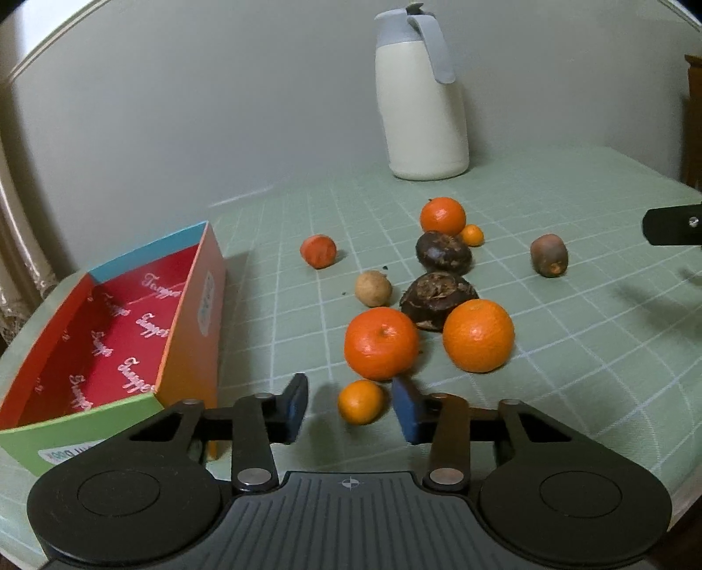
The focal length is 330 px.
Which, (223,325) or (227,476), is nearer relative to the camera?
(227,476)

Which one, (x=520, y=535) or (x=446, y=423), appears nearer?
(x=520, y=535)

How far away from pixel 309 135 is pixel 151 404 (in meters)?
0.517

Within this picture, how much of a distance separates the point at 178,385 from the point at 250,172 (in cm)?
48.8

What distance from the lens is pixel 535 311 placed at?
0.646 ft

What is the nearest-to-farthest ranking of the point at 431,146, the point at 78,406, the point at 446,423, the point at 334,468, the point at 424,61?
the point at 446,423, the point at 334,468, the point at 78,406, the point at 424,61, the point at 431,146

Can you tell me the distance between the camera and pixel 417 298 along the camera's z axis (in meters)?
0.198

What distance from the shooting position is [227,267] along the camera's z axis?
346 millimetres

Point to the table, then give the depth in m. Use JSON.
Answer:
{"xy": [571, 351], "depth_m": 0.162}

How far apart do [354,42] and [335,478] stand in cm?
59.8

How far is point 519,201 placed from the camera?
1.141ft

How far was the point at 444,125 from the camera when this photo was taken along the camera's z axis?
1.306 feet

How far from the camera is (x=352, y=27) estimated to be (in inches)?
16.01

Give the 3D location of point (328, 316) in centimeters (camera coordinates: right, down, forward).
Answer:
(-1.6, 1.0, 23.9)

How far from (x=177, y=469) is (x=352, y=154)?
56.8 centimetres

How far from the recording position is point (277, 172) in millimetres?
541

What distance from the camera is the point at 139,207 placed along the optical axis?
1.747ft

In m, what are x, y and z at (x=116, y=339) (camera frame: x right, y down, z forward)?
(-0.235, 0.036, 0.266)
